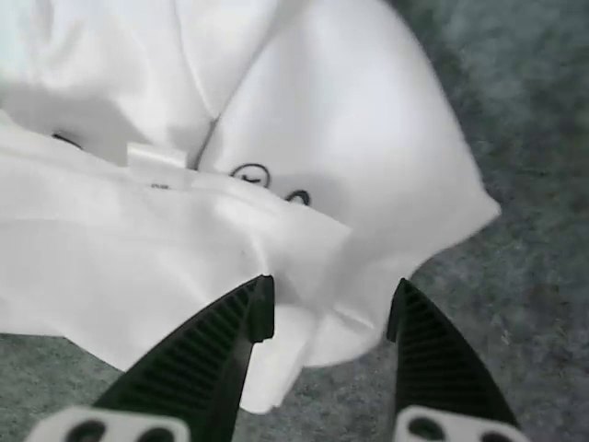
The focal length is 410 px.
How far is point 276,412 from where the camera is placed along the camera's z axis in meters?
0.206

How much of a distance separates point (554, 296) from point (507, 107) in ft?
0.269

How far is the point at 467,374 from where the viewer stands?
8.9 centimetres

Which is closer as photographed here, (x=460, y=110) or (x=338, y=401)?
(x=460, y=110)

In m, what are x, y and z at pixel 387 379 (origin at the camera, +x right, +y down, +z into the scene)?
(0.039, 0.073, 0.192)

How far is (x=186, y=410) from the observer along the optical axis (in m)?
0.081

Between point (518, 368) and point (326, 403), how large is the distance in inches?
3.51

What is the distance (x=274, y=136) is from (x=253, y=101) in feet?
0.039

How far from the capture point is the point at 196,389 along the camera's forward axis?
8.7 cm

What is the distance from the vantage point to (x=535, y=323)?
172 mm

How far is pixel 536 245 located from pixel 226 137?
11.9cm

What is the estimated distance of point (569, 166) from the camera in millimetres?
140

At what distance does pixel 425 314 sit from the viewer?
11.1 centimetres

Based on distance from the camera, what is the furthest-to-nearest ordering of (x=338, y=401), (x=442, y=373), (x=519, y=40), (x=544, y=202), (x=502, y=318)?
(x=338, y=401) → (x=502, y=318) → (x=544, y=202) → (x=519, y=40) → (x=442, y=373)

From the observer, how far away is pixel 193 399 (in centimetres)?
8.4

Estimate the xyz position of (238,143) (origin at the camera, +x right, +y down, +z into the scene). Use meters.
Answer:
(-0.020, -0.024, 0.128)

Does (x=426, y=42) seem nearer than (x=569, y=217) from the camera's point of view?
Yes
